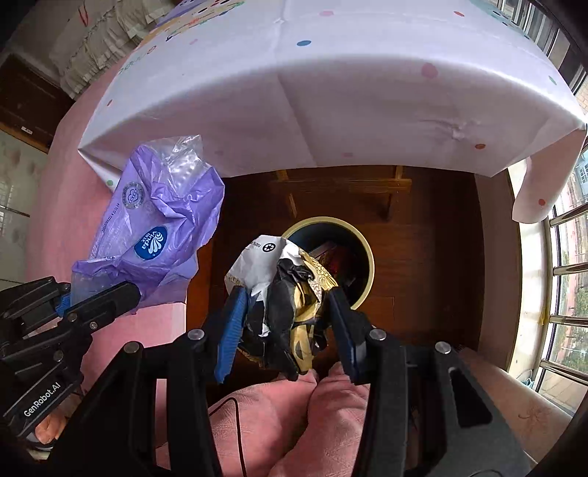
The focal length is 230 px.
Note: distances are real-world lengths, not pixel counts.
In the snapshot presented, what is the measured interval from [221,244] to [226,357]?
0.837m

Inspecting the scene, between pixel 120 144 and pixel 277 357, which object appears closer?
pixel 277 357

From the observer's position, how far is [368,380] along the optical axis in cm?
6.2

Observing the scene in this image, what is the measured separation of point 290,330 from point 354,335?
31 mm

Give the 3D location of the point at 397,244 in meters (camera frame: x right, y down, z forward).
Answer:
(0.370, 0.050, 0.692)

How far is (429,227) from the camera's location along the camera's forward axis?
66.9cm

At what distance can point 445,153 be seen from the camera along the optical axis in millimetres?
148

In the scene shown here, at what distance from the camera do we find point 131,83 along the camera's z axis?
0.620ft

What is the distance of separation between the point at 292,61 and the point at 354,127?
6.5cm

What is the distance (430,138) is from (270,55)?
0.430ft

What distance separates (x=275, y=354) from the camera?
93 millimetres

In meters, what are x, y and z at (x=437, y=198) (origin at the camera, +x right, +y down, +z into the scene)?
(0.542, -0.115, 0.676)

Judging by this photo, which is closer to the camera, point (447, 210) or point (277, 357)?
point (277, 357)

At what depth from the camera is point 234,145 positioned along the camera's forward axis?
0.184 metres

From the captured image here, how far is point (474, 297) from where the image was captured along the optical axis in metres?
0.564

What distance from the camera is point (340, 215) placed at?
769 millimetres

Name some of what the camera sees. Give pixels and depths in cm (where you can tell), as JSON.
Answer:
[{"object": "crumpled foil-and-paper wrapper", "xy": [290, 290], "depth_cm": 10.2}, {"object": "bin", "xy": [362, 256]}]

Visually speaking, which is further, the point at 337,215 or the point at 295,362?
the point at 337,215
